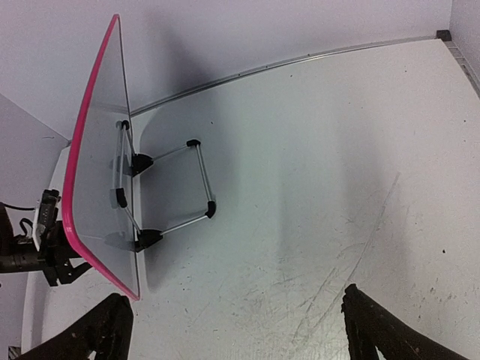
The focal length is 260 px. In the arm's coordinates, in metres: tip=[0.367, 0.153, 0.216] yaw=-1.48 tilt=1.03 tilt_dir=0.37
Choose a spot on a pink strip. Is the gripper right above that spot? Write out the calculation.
Pink strip: at (67, 196)
Where the gripper would land: (316, 306)
Offset right in the image ≈ -0.100 m
Offset up in the image ≈ 0.056 m
Image right, in the arm's axes = (cos(yaw), sin(yaw)) = (cos(-1.48), sin(-1.48)) = (0.091, -0.996)
Image up, in the arm's axes = (-sin(yaw), cos(yaw)) = (0.996, 0.091)
Move = offset right × image right + offset up × image up = -0.100 × (0.091, -0.996) + 0.056 × (0.996, 0.091) = (0.047, 0.105) m
Target = tip + move = (0.367, 0.153) + (0.047, 0.105) = (0.414, 0.258) m
Length of the move = √(0.047² + 0.105²) = 0.115 m
Lined up (within 0.02 m)? 0.115 ≥ 0.02, so no
